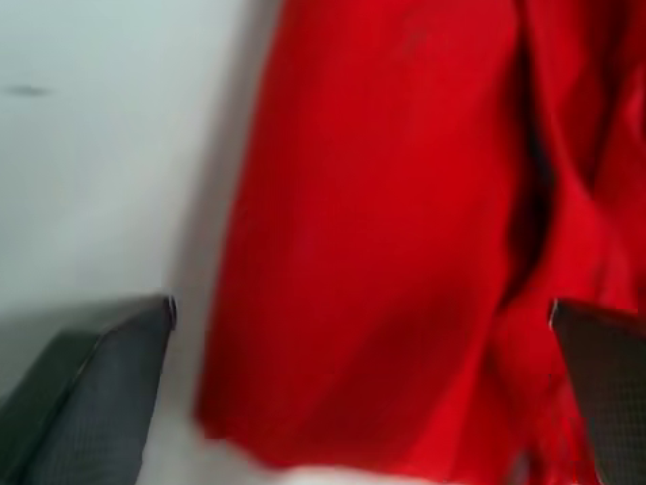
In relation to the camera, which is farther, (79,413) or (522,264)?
(522,264)

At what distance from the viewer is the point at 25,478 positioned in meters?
0.054

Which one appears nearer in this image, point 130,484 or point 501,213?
point 130,484

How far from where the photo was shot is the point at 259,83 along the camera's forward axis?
11.7cm

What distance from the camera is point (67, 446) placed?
2.39 inches

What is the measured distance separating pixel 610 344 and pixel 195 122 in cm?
8.6

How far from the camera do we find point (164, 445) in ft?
0.295

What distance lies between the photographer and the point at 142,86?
104 mm

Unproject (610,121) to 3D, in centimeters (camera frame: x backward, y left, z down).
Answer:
(-18.4, -10.1, -4.3)

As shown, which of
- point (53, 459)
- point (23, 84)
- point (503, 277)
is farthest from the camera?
point (503, 277)

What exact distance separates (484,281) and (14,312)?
3.89 inches

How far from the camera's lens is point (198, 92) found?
0.361 feet

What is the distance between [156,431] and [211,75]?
7.1cm

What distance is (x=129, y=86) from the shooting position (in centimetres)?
10.3

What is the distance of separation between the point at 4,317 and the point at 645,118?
0.209 m

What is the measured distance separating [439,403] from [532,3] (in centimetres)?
13.9

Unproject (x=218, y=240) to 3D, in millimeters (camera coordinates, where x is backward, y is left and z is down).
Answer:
(-104, 20, 0)

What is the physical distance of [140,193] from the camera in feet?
0.326

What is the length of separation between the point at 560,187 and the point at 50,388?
0.140 m

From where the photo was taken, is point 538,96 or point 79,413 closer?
point 79,413

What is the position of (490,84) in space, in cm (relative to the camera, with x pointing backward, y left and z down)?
(-15.6, -4.9, -4.6)

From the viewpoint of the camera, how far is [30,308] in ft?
0.283

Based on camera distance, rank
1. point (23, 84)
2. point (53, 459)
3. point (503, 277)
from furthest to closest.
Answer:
point (503, 277) → point (23, 84) → point (53, 459)
